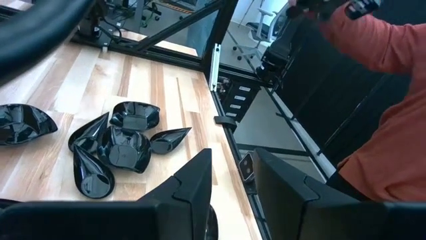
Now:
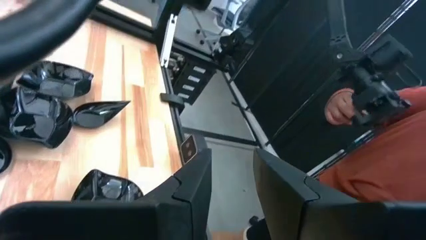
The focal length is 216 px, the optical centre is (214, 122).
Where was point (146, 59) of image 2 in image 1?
[198, 86]
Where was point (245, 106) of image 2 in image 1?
[290, 116]
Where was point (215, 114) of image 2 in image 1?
[261, 127]
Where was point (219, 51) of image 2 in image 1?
[262, 69]
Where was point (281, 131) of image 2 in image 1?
[332, 139]
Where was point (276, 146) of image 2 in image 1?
[329, 155]
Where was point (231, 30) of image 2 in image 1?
[267, 42]
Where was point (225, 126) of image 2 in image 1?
[272, 138]
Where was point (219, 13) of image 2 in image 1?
[254, 27]
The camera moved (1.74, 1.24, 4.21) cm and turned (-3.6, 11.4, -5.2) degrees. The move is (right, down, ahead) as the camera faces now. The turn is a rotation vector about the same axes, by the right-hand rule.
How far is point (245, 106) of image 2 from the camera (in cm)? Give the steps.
Match in image 1: (290, 116)
Lens distortion: small
Without the rotation = (290, 116) rotated by (3.6, -11.4, 5.2) degrees = (245, 108)
Shift in y = 108 - 106 = 2 px, too small to triangulate
Estimated depth: about 267.3 cm
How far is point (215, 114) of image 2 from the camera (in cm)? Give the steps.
Match in image 1: (261, 127)
Lens distortion: small
Without the rotation = (261, 127) rotated by (3.6, -11.4, 5.2) degrees = (217, 116)
Shift in x = 217 - 215 = 2 px, too small to triangulate
Estimated depth: about 224.6 cm
